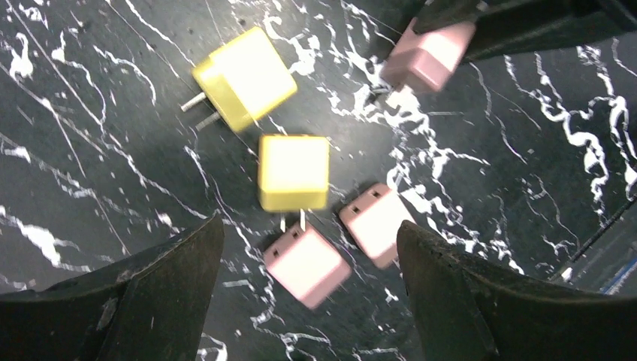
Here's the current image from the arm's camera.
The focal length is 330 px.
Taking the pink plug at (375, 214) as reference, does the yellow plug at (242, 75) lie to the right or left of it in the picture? Left.
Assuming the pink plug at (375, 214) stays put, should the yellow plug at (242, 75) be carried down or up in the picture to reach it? Down.
